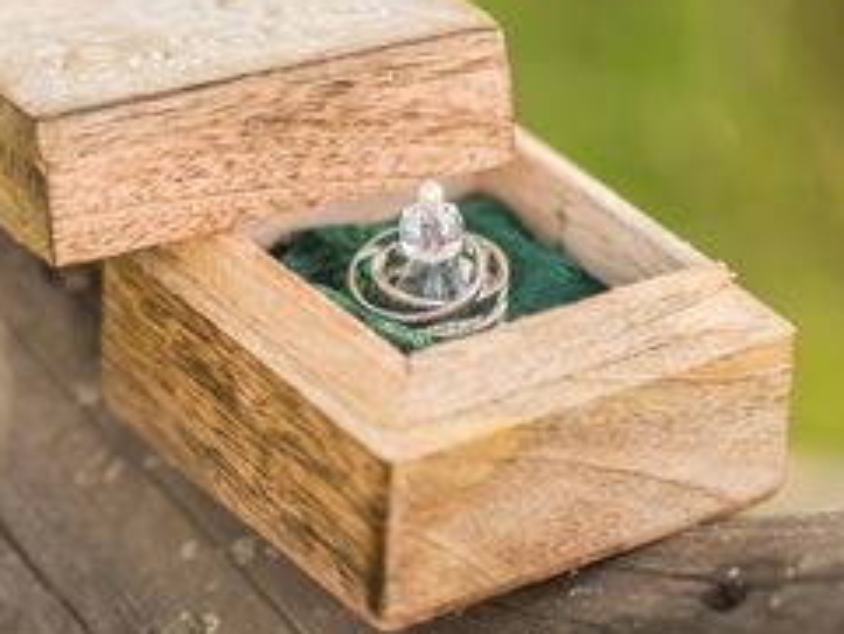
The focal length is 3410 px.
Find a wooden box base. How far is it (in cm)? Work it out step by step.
Location: (457, 411)
Edge pixels: (106, 397), (786, 404)
Apparent size = √((786 − 106)² + (404 − 397)²) = 680 px
Real size ≈ 8.7 cm
Distance from the camera = focal length × real size ÷ apparent size = 3410 × 8.7 ÷ 680 = 43.6 cm
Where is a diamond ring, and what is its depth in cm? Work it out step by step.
Location: (432, 271)
Edge pixels: (358, 250), (506, 295)
Apparent size = √((506 − 358)² + (295 − 250)²) = 155 px
Real size ≈ 2.0 cm
Distance from the camera = focal length × real size ÷ apparent size = 3410 × 2.0 ÷ 155 = 44.0 cm
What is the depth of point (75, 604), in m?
0.475
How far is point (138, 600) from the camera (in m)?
0.472
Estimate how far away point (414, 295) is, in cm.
45.1
